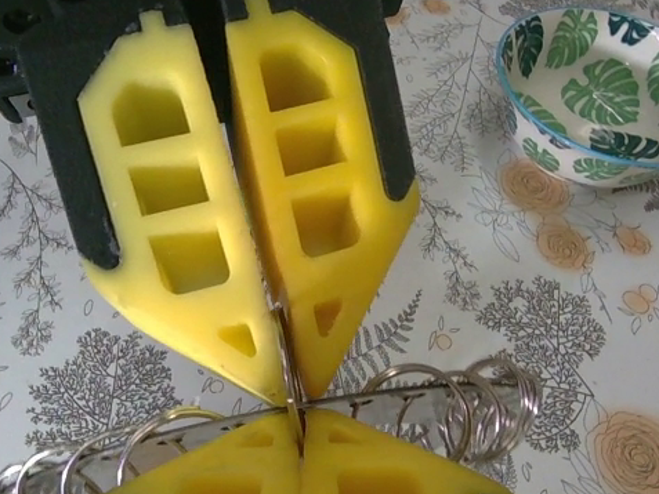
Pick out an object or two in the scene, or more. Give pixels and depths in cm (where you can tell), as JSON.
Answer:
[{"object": "keyring", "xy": [455, 406]}, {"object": "green-and-white leaf-patterned bowl", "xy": [621, 166], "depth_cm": 25.6}]

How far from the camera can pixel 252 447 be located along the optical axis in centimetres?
7.7

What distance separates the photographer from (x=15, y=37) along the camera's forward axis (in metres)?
0.093

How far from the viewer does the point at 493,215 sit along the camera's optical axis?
297 millimetres

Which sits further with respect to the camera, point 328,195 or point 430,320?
point 430,320

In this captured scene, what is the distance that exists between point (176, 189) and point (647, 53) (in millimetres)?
326

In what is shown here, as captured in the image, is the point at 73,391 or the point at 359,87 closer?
the point at 359,87

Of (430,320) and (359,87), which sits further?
(430,320)

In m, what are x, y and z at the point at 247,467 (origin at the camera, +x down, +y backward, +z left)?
(0.029, -0.071, 0.011)

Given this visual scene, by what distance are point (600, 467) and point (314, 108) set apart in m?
0.213

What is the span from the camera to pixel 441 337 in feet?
0.835

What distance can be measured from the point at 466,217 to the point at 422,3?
0.655 feet

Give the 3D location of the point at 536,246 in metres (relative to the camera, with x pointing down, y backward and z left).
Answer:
(-0.001, -0.289, -0.108)

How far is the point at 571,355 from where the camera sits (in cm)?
25.6

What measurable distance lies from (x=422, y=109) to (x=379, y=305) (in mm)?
142

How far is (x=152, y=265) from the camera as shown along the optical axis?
0.082 meters

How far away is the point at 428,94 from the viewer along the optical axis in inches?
13.69

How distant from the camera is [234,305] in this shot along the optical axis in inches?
3.34
